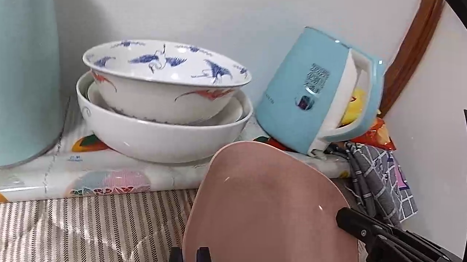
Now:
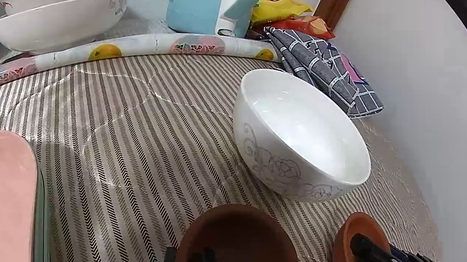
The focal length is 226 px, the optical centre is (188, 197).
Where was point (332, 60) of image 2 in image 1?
[388, 172]
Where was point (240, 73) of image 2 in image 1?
hidden
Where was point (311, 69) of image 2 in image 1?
[377, 198]
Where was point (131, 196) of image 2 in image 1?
out of view
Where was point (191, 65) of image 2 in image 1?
hidden
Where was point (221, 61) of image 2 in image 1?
hidden
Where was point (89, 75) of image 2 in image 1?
hidden
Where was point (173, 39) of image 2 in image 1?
hidden
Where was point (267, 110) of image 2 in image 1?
out of view
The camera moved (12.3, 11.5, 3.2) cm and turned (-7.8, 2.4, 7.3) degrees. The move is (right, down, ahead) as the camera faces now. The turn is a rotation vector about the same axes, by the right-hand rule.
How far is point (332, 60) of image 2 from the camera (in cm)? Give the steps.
Match in image 1: (388, 172)
Lens distortion: too large to triangulate
Estimated depth ≈ 31.4 cm
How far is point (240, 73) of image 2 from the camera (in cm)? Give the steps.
Match in image 1: hidden, so can't triangulate
Estimated depth ≈ 26.8 cm
